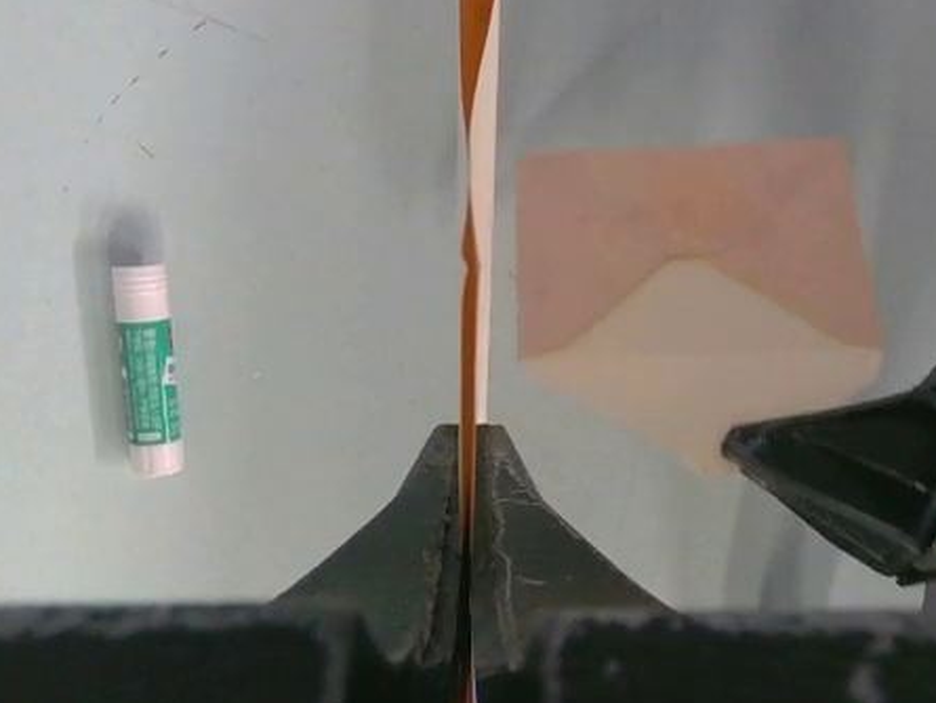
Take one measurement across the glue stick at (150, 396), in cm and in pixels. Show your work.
True size ≈ 7.9 cm
Edges: (137, 266), (159, 473)
Size in pixels = √((159 − 137)² + (473 − 266)²) = 208 px
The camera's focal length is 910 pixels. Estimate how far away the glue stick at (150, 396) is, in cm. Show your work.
Depth = focal length × true size / size in pixels = 910 × 7.9 / 208 = 34.6 cm
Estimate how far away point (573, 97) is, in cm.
48.8
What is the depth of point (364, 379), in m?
0.421
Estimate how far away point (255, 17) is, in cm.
37.2
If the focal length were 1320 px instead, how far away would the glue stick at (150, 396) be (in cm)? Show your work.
Depth = focal length × true size / size in pixels = 1320 × 7.9 / 208 = 50.1 cm
